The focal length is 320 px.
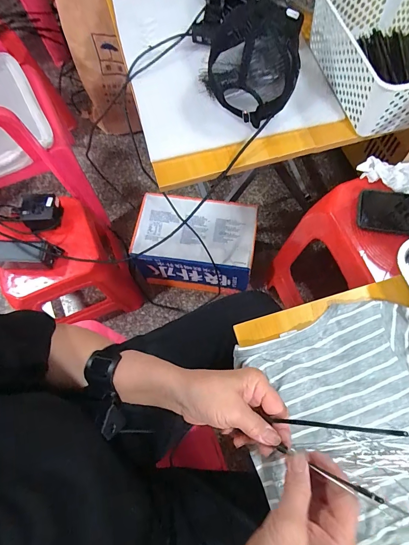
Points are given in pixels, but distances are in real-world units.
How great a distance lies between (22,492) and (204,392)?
157 mm

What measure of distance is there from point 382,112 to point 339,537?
59.7 centimetres

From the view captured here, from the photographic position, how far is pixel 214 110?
62.4 cm

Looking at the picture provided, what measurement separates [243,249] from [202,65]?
41.5 cm

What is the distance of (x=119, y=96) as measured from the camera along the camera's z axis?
113.2 centimetres

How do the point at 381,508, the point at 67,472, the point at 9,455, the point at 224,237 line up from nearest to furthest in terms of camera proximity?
the point at 9,455
the point at 67,472
the point at 381,508
the point at 224,237

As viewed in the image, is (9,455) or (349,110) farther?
(349,110)

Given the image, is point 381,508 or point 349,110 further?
point 349,110

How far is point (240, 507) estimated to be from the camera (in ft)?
1.392

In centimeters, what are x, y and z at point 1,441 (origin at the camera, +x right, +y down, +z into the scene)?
(-14.0, 11.9, 21.7)

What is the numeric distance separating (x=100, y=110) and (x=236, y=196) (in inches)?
24.78

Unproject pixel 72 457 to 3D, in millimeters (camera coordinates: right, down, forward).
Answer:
(-108, 154, 255)

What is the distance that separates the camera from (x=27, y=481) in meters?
0.217

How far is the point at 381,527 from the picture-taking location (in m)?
0.320

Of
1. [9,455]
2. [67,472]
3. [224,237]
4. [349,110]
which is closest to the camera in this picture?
[9,455]

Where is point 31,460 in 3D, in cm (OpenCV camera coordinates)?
(-12.5, 13.8, 22.6)

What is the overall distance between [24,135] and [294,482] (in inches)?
31.78

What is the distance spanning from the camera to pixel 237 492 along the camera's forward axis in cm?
44.1

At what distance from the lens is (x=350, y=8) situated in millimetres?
667

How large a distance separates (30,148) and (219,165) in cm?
45.8

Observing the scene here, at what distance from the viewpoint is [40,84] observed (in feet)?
3.593

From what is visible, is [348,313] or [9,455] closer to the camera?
[9,455]

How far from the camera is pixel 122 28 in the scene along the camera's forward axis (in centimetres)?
75.8
